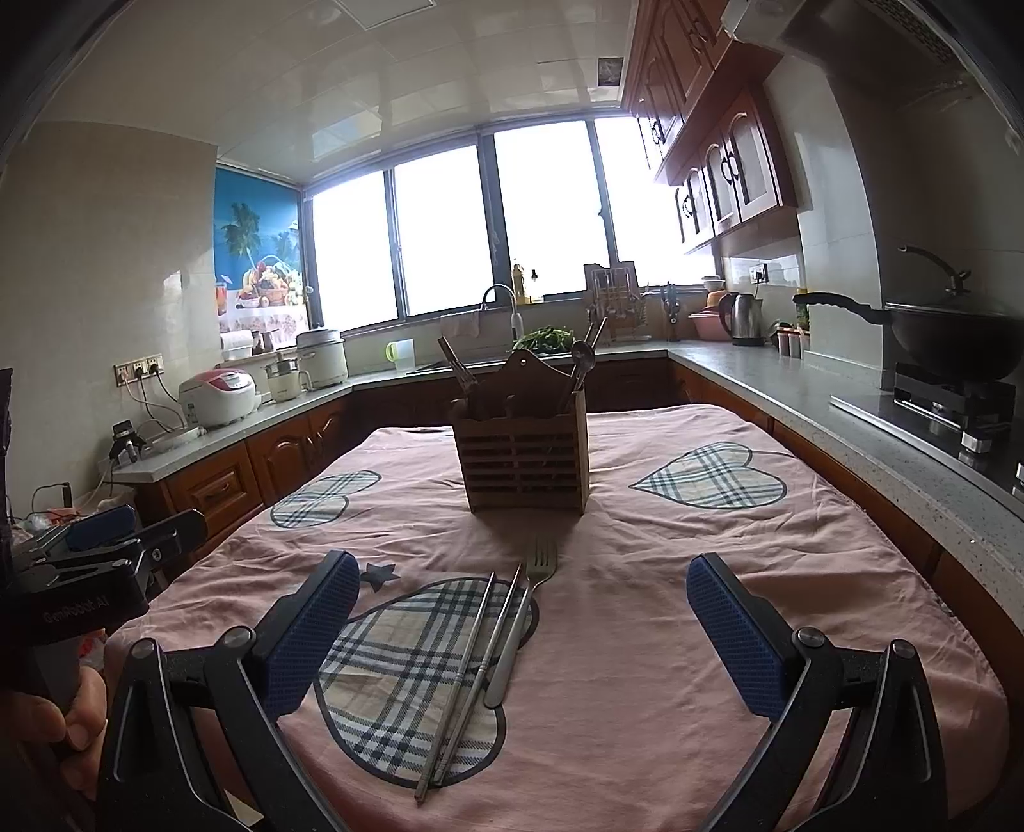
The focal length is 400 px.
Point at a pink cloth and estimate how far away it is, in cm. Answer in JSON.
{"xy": [631, 729], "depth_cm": 17.5}
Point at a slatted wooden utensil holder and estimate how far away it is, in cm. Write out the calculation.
Pixel: (517, 460)
Endpoints: (463, 476), (587, 450)
Size in the image = √((587 − 463)² + (476 − 450)²) = 127 px
Physical size ≈ 15.1 cm
Distance = focal length × physical size ÷ size in the image = 400 × 15.1 ÷ 127 = 47.6 cm
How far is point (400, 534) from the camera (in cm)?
43.8
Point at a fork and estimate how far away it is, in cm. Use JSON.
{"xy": [545, 553], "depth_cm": 37.2}
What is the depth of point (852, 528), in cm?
28.5
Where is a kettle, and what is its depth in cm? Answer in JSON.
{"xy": [741, 307], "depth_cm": 140.3}
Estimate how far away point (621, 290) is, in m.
1.810
